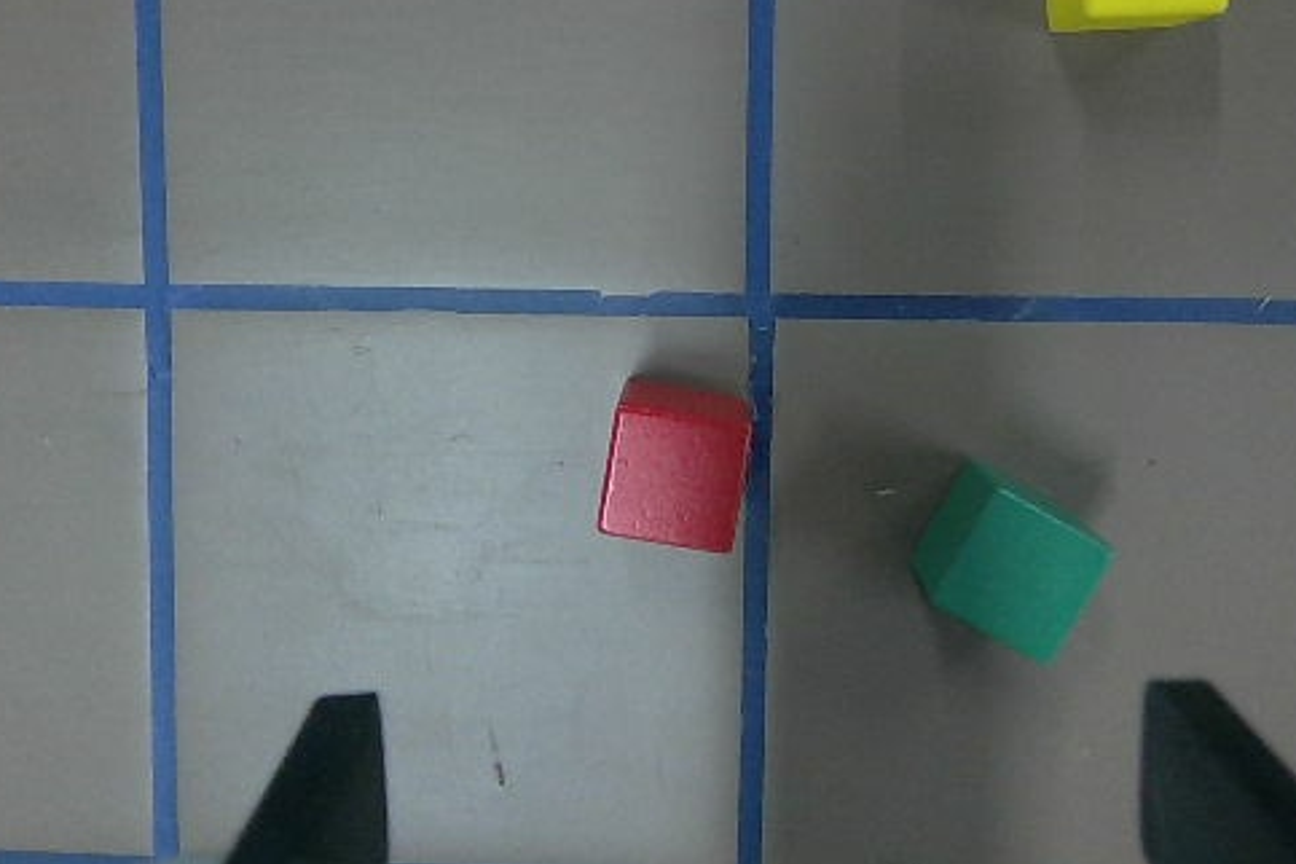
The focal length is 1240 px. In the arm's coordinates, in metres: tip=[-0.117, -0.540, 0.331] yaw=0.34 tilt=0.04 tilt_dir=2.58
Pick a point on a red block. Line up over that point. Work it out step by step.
Red block: at (682, 438)
Going straight down, the gripper lands at: (712, 352)
Offset right in the picture ~ -0.011 m
Offset up in the picture ~ -0.023 m
Picture right, in the arm's axes = (cos(yaw), sin(yaw)) = (cos(0.34), sin(0.34)) = (0.943, 0.333)
Picture up, in the arm's axes = (-sin(yaw), cos(yaw)) = (-0.333, 0.943)
Move = offset right * picture right + offset up * picture up = -0.011 * (0.943, 0.333) + (-0.023) * (-0.333, 0.943) = (-0.003, -0.025) m
Target = tip + move = (-0.117, -0.540) + (-0.003, -0.025) = (-0.120, -0.565) m
Length of the move = sqrt((-0.003)**2 + (-0.025)**2) = 0.025 m
Lined up before moving (within 0.02 m)? 0.025 >= 0.02, so no
